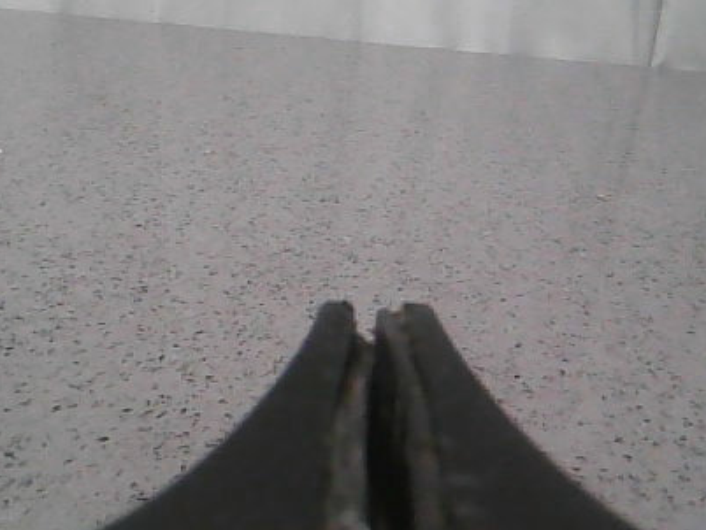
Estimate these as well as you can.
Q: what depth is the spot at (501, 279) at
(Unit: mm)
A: about 357 millimetres
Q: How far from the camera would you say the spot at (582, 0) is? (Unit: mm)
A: about 720 millimetres
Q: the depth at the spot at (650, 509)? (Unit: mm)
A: about 243 millimetres
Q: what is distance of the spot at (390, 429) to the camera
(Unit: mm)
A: about 102 millimetres
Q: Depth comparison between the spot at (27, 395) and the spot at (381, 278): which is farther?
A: the spot at (381, 278)
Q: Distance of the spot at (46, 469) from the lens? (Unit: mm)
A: about 243 millimetres
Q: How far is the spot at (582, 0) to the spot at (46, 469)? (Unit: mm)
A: about 620 millimetres
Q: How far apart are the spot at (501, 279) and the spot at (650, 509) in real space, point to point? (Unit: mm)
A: about 131 millimetres
